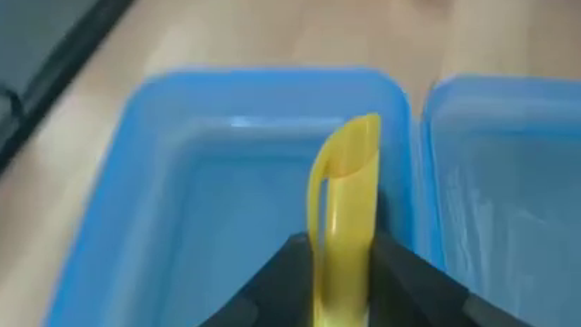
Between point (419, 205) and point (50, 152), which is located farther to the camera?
point (50, 152)

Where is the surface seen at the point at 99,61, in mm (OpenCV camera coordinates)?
(-132, -70, 321)

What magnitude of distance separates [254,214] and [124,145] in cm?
8.4

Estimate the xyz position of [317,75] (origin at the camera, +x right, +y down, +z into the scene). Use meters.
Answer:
(0.016, -0.049, 0.262)

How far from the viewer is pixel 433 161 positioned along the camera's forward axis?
233 mm

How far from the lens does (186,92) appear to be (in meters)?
0.269

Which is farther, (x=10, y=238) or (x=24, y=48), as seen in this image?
(x=24, y=48)

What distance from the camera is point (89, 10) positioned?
1.147ft

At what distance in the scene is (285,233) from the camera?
0.736 ft

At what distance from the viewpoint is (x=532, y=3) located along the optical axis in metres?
0.299

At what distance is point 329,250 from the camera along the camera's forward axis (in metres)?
0.100

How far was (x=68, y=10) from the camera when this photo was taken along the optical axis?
353 mm

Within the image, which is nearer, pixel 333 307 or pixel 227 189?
pixel 333 307

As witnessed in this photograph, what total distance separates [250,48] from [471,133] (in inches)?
5.97

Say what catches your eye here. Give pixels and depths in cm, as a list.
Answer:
- yellow pen (339, 203): 10.0 cm

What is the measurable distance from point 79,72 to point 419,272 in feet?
0.987

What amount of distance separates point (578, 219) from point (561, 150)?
0.137 ft

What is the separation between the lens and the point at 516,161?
0.232m
